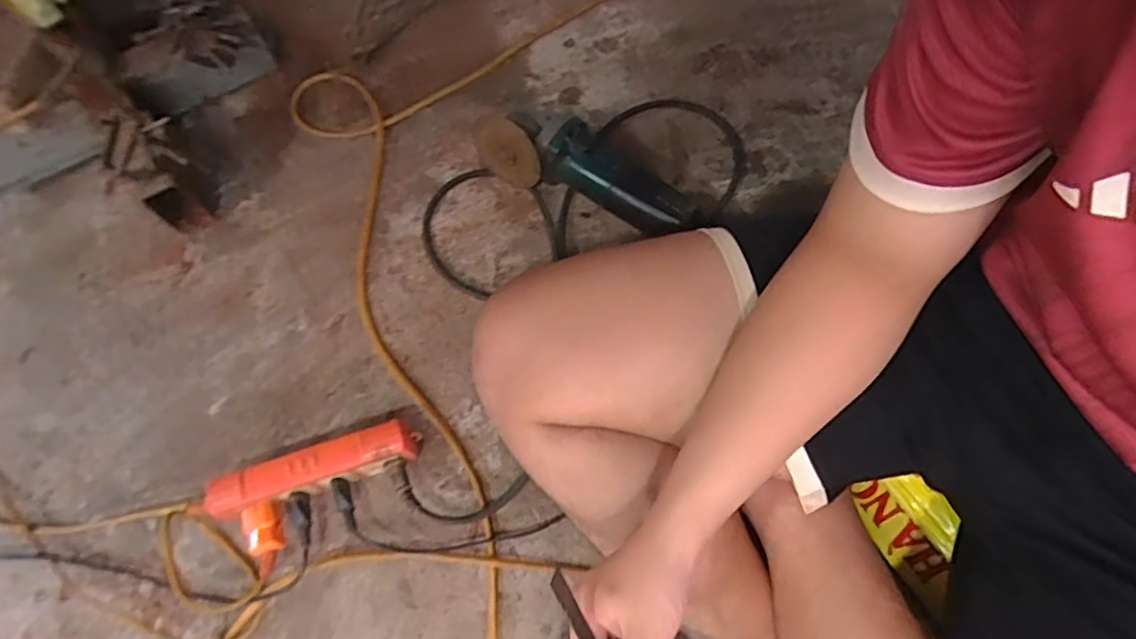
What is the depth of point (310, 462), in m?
0.571
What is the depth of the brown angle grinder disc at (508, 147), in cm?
68.5
